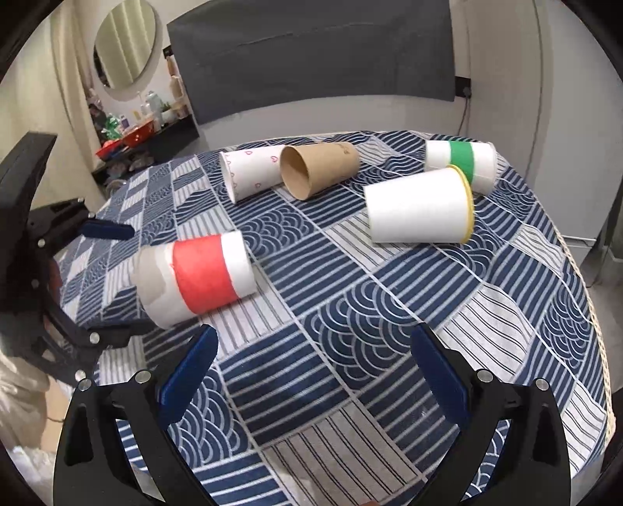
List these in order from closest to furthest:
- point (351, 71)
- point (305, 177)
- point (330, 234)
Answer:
point (330, 234)
point (305, 177)
point (351, 71)

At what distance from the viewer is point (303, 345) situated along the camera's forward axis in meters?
0.169

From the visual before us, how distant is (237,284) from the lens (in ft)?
0.582

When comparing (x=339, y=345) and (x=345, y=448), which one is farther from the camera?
(x=339, y=345)

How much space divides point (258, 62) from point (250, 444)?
3.573 feet

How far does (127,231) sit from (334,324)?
20.2cm

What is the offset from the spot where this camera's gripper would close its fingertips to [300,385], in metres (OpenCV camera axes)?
(-0.008, 0.049, 0.019)

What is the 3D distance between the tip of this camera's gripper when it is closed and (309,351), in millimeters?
46

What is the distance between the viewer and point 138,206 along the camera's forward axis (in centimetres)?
40.5

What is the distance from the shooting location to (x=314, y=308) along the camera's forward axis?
18.9 cm

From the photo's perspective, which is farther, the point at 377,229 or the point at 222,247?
the point at 377,229

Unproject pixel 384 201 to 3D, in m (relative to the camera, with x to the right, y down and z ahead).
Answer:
(0.061, -0.048, 0.188)

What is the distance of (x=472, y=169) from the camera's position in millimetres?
221

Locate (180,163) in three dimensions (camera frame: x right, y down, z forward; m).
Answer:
(-0.331, -0.244, 0.512)

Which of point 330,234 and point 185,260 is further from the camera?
point 330,234

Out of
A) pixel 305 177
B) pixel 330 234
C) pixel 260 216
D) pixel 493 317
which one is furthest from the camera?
pixel 305 177

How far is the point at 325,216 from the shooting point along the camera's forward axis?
0.266 metres

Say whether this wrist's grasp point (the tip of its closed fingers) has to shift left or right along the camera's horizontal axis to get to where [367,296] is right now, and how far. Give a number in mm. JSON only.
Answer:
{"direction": "right", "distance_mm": 45}

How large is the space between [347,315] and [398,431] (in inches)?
3.78

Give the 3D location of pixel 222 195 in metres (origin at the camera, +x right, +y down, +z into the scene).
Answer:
(-0.137, -0.098, 0.345)

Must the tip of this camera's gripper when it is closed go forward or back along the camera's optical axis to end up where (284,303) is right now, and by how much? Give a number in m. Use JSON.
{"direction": "forward", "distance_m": 0.067}

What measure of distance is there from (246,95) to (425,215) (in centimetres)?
99.1

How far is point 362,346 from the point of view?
16.0cm

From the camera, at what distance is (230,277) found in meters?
0.173

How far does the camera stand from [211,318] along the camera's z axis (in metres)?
0.196

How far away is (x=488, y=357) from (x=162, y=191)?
57.3 cm

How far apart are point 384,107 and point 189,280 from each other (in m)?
0.946
